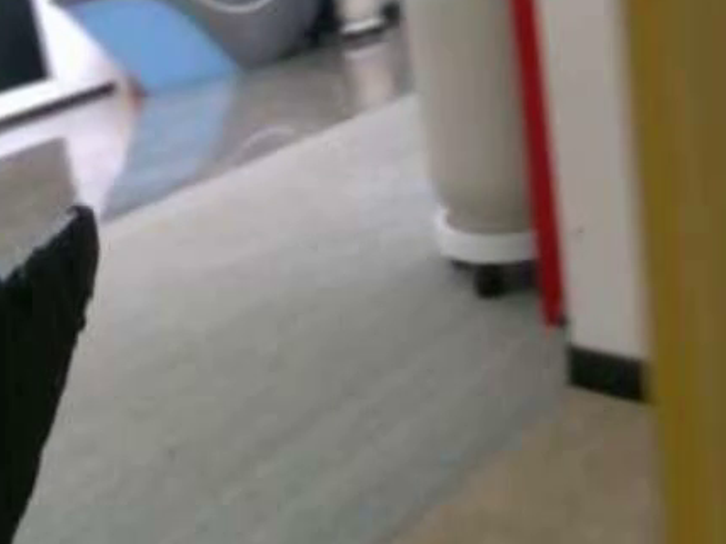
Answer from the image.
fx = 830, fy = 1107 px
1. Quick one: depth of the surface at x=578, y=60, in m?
1.086 m
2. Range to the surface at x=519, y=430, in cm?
115.1 cm
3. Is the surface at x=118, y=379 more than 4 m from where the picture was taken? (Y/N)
N
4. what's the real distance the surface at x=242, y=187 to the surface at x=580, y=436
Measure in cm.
195.9 cm
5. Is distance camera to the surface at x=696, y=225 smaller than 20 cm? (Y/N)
N
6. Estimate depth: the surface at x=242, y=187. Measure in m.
2.885 m
